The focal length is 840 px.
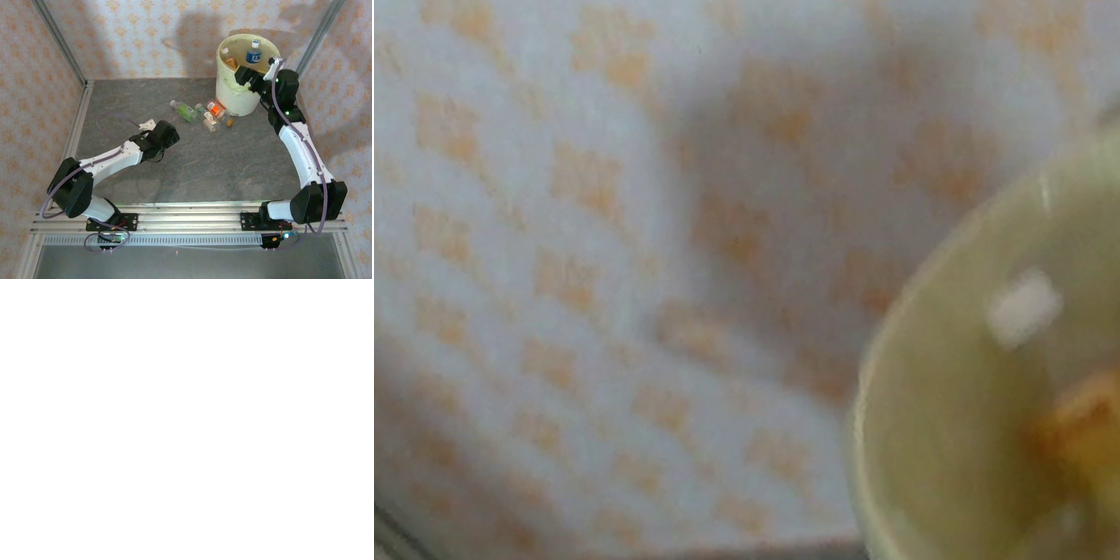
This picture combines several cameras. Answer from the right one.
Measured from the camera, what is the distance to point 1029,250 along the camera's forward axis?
34.3cm

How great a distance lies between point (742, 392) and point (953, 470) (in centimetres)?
28.7

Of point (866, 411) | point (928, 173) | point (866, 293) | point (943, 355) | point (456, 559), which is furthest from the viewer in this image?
point (456, 559)

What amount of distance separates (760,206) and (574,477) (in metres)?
0.370

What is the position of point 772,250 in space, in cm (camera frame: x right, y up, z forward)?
(1.6, 1.7, 50.9)

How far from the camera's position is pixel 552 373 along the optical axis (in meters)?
0.662

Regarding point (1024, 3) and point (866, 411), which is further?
point (1024, 3)

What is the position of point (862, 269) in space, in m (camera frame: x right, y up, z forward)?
(0.069, 0.006, 0.492)

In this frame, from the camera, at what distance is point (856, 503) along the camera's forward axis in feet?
0.800

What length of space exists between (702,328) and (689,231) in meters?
0.080

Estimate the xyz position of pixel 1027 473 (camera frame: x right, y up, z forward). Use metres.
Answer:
(0.116, -0.080, 0.335)

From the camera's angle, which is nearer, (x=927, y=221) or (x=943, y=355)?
(x=943, y=355)

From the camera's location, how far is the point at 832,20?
1.332ft

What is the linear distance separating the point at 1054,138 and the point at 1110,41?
0.176ft

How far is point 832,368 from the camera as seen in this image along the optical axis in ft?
1.809

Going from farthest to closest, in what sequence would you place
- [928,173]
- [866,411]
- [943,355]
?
[928,173] > [943,355] > [866,411]

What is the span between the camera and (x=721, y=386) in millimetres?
601

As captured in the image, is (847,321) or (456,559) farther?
(456,559)

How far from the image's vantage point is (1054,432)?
0.992 ft

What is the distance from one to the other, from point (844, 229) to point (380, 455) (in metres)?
0.585

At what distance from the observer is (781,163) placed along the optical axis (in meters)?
0.468

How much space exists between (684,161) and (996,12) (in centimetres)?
19.7

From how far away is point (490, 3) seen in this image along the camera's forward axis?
1.547ft
